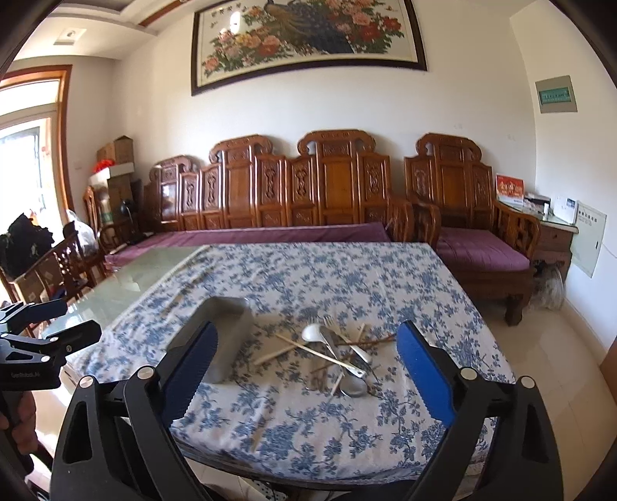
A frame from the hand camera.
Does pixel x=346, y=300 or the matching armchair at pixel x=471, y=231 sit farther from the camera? The matching armchair at pixel x=471, y=231
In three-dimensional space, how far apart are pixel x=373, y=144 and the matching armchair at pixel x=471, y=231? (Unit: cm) 87.4 cm
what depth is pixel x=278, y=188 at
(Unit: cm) 160.0 cm
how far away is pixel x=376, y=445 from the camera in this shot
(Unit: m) 0.249 m
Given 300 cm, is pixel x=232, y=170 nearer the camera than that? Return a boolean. True
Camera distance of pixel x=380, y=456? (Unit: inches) 9.1 in
